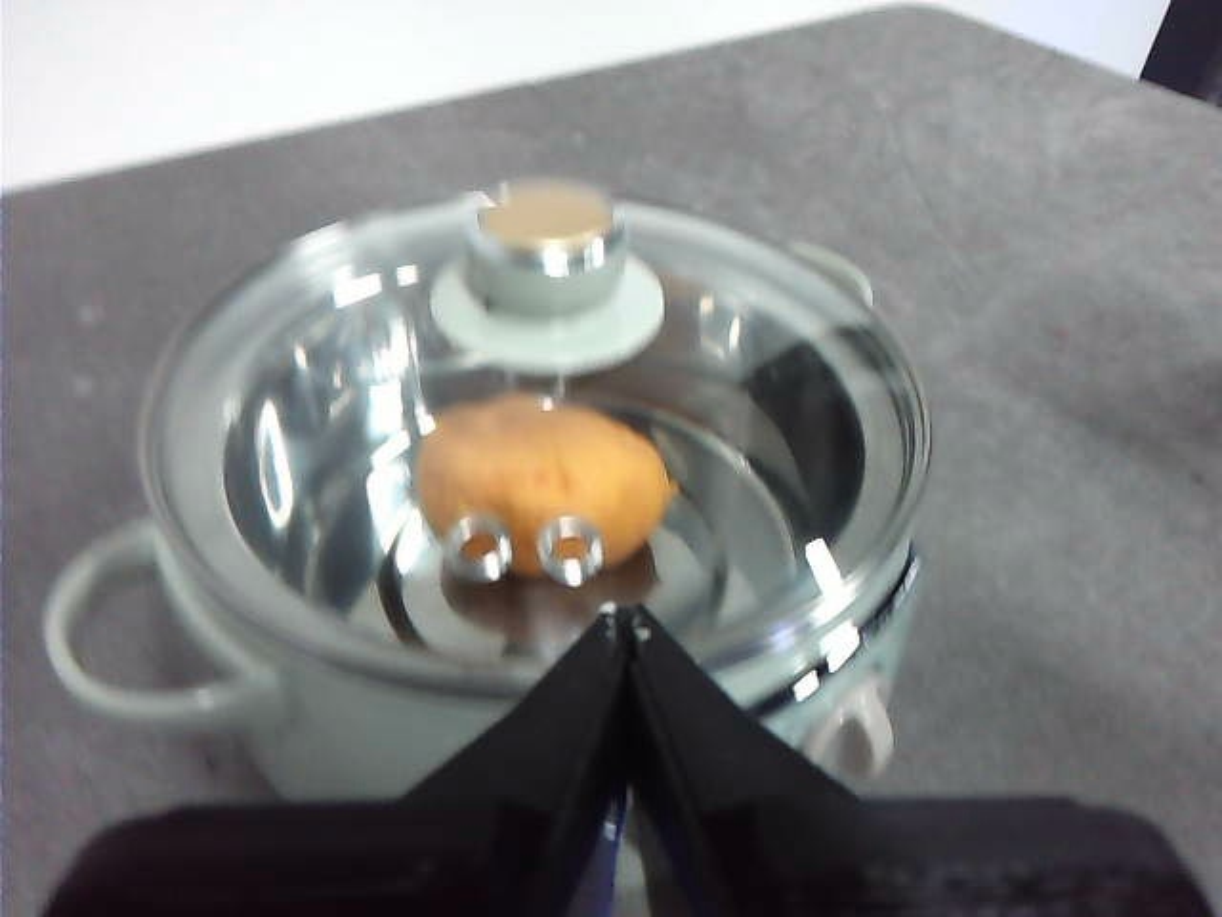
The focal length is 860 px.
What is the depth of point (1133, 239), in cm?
63.9
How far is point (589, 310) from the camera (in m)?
0.250
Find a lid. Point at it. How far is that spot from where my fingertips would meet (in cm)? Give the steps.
Where the fingertips would meet: pixel (624, 635), depth ≈ 13.3 cm
Lid: pixel (478, 421), depth ≈ 32.0 cm
Ahead = object depth - fingertip depth = 32.0 - 13.3 = 18.7 cm
Right of the fingertips ≈ -5.4 cm
Down from the fingertips ≈ -4.1 cm
Total distance = sqrt(ahead^2 + right^2 + down^2) = sqrt(18.7^2 + (-5.4)^2 + (-4.1)^2) = 19.9 cm
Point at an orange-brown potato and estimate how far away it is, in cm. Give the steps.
Position in the image: (510, 459)
Opposite edges: (432, 432), (648, 535)
Size in pixels = sqrt((648 - 432)^2 + (535 - 432)^2) = 239 px
Actual size ≈ 8.8 cm
Depth = focal length * actual size / size in pixels = 860 * 8.8 / 239 = 31.7 cm
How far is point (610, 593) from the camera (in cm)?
33.5
